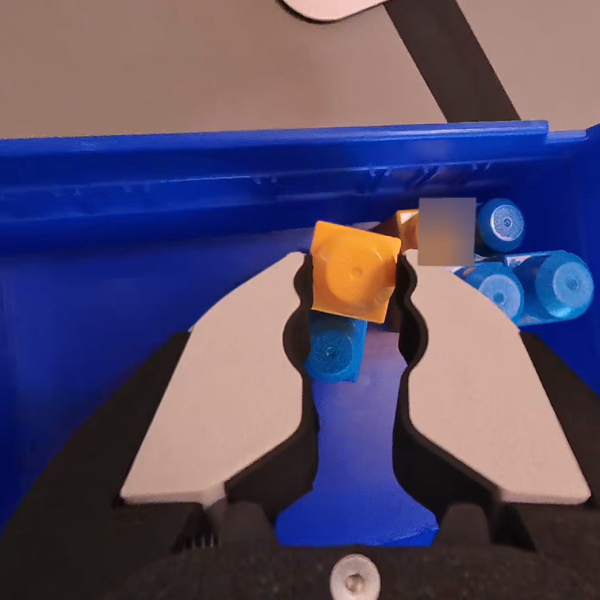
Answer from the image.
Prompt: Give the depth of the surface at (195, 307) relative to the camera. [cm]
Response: It's about 23.8 cm away.

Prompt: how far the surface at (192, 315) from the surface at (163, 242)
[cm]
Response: Straight line: 4.2 cm.

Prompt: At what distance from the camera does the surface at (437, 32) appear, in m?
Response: The surface at (437, 32) sits about 0.254 m away.

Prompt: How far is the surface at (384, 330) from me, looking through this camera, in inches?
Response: It's about 9.5 in away.

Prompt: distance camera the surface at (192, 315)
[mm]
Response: About 238 mm.

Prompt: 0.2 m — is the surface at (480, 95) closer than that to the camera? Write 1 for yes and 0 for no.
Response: 0

